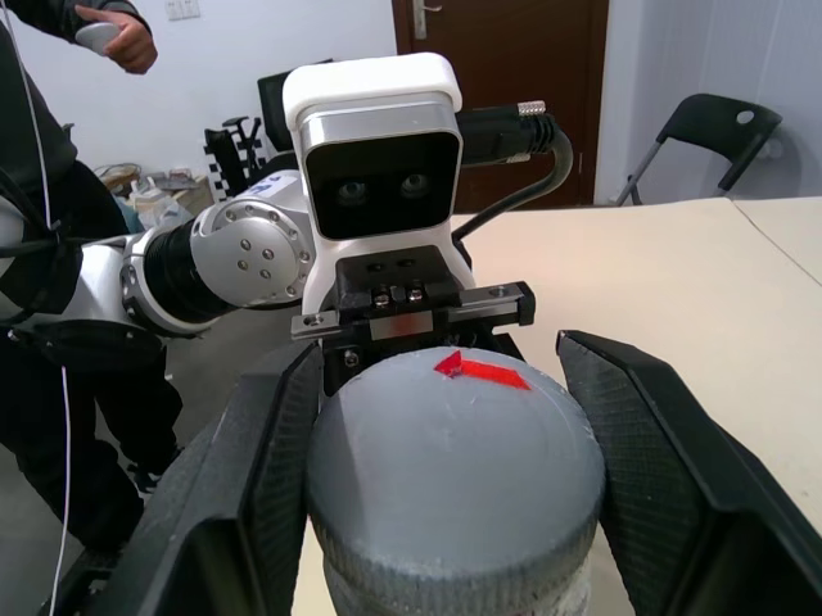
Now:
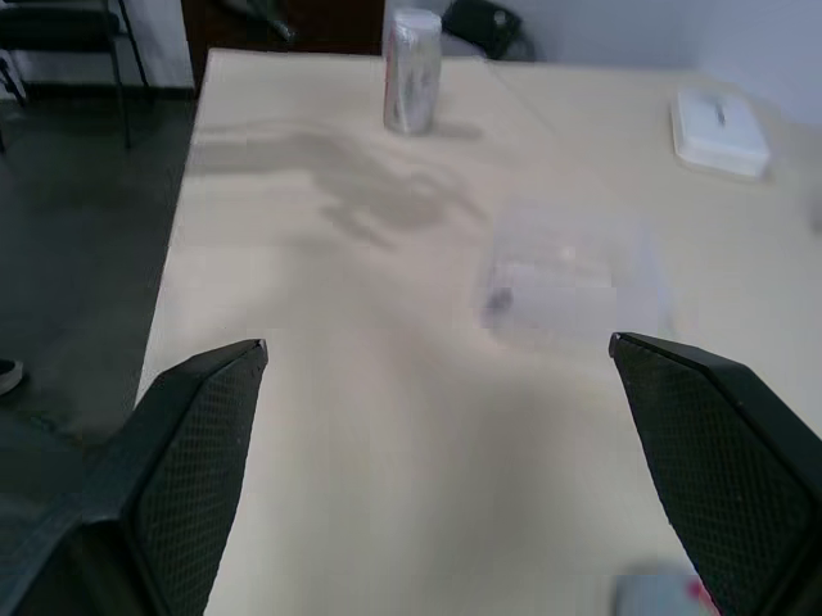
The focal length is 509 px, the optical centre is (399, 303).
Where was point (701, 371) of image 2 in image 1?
on the gripper
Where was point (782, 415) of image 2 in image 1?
on the gripper
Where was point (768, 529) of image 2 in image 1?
on the gripper
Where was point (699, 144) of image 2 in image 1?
out of view
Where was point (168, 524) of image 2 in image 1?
on the gripper
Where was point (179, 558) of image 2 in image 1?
on the gripper
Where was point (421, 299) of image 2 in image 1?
out of view
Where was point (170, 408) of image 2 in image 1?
on the gripper
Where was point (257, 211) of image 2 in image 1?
hidden
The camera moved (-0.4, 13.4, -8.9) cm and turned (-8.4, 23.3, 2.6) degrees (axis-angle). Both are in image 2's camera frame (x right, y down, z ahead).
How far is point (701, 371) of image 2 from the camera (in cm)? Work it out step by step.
Same point in image 1: it moves with the camera, so can't triangulate
Depth ≈ 7.5 cm
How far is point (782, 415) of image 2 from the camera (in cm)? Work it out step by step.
Same point in image 1: it moves with the camera, so can't triangulate
Depth ≈ 6.5 cm
